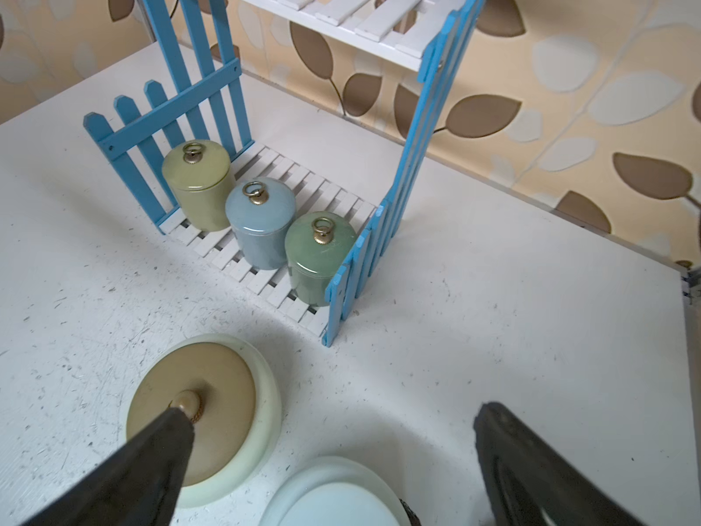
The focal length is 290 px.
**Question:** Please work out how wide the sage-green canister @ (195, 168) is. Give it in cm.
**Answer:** Approximately 6.9 centimeters

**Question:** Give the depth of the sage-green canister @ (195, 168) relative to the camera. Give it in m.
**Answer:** Approximately 0.351 meters

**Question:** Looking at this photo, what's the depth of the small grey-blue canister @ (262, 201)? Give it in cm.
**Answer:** Approximately 33.1 centimeters

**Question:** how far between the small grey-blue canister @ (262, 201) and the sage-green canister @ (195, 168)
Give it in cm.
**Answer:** Approximately 9.6 centimeters

